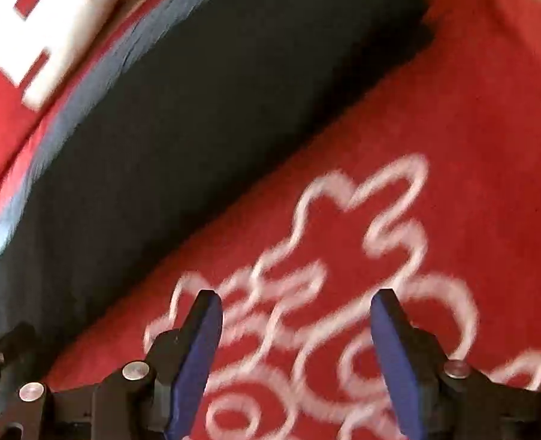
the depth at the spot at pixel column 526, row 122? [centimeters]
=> approx. 11.6 cm
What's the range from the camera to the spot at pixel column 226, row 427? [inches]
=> approx. 6.7 in
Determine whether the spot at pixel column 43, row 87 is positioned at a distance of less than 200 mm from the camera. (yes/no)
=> no
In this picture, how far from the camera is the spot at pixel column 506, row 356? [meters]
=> approx. 0.114 m
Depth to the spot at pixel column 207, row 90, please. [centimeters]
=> approx. 18.3 cm
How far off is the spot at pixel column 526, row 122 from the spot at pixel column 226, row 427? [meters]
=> approx. 0.198 m
